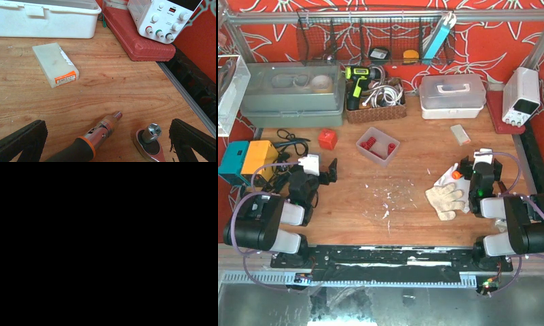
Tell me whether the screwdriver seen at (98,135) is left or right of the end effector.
Left
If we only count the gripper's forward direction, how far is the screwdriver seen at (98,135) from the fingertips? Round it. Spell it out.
Three centimetres
